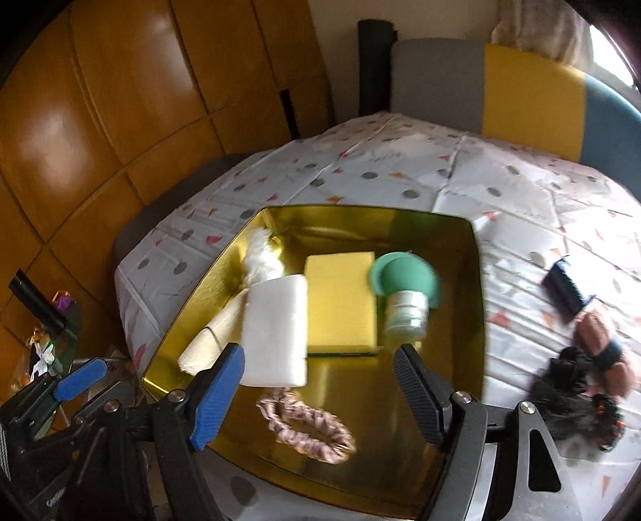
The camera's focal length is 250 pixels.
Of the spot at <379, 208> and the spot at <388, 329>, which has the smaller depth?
the spot at <388, 329>

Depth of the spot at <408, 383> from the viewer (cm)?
approximately 9.2cm

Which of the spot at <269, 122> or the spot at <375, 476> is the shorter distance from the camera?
the spot at <375, 476>

